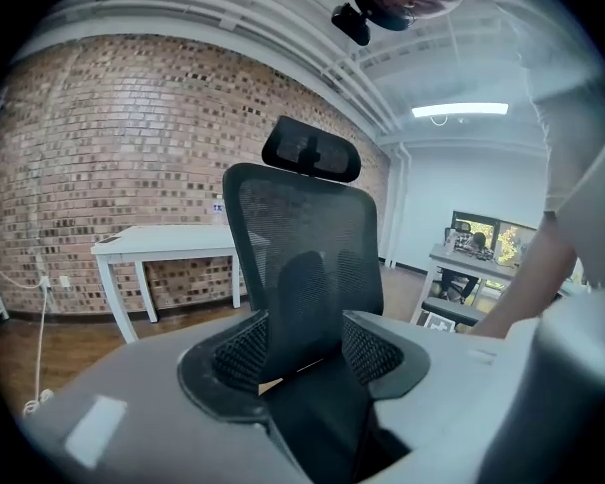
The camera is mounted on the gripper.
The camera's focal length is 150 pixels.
- Depth estimate for pixel 361,169, please. Answer in metres.
= 2.16
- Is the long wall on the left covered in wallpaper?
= No, it's brick.
- Estimate depth: pixel 438,208. Answer in metres.
= 2.16
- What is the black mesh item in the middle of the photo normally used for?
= Sitting at a desk.
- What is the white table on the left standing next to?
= The white table is standing next to the brick wall.
- From the camera, how far is the backrest near 303,240 (metres)?
= 0.37
